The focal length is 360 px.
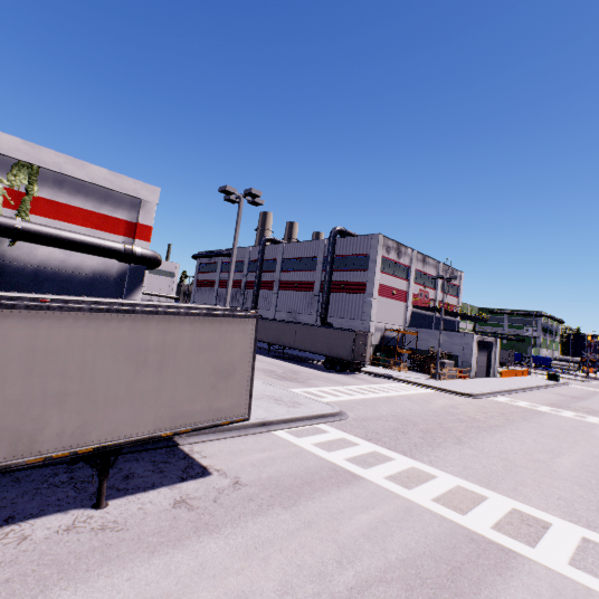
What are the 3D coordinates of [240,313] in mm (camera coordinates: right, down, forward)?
(-1498, 341, 8998)

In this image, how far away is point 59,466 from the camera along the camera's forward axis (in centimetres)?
841

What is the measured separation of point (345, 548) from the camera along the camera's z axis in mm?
7059

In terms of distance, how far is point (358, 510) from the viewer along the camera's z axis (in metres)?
8.57

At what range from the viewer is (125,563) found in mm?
5719

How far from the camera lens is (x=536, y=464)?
46.2 ft

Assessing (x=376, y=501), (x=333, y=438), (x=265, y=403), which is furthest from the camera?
(x=265, y=403)

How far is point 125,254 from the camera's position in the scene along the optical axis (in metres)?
19.1

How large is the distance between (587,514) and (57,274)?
75.4 feet

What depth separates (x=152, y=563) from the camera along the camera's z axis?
19.1 feet

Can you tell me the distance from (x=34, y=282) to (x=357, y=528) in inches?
725

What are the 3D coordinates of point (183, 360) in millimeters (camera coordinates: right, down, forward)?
(-2602, 1353, 7953)

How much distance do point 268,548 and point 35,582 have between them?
360cm

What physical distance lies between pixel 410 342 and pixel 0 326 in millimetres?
44440

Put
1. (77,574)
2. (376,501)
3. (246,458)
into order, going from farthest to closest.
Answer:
1. (246,458)
2. (376,501)
3. (77,574)

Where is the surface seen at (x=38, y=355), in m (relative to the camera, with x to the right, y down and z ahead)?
(-4.50, 0.97, 5.99)

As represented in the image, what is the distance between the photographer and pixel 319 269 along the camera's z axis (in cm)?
4669

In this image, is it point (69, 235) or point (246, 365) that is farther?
point (69, 235)

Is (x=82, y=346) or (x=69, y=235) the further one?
(x=69, y=235)

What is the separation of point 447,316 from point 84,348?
55550 millimetres

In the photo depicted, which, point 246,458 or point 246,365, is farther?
point 246,458

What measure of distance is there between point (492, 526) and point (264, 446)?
6.36m

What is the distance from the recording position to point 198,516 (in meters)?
7.30
